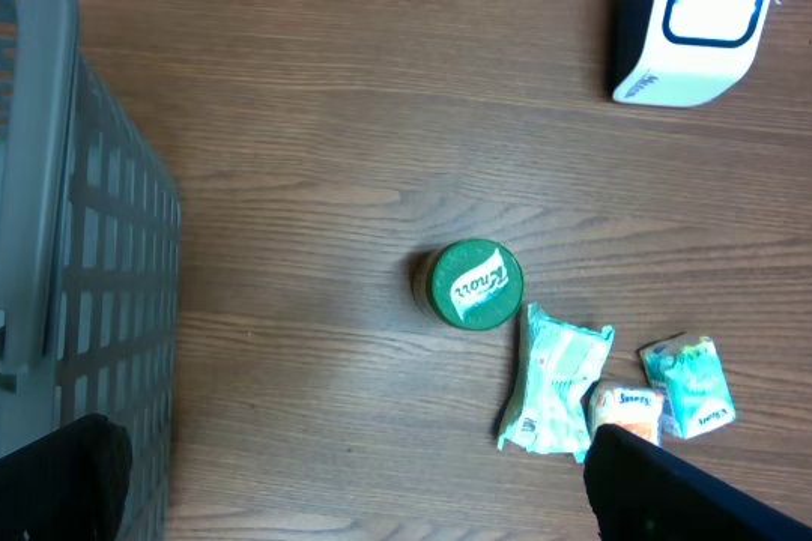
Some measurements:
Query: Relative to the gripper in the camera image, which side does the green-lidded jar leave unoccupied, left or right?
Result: Left
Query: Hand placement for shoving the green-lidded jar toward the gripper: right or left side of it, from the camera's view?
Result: Right
